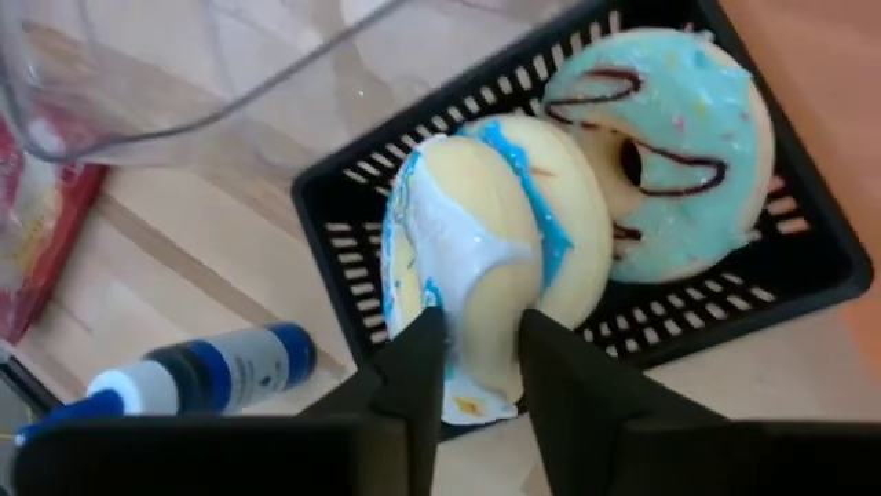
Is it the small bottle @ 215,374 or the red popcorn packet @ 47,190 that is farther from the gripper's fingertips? red popcorn packet
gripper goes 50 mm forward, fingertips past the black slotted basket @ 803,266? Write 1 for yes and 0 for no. 1
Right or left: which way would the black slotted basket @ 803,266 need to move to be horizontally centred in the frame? left
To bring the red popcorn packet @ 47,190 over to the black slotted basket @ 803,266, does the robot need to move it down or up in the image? down
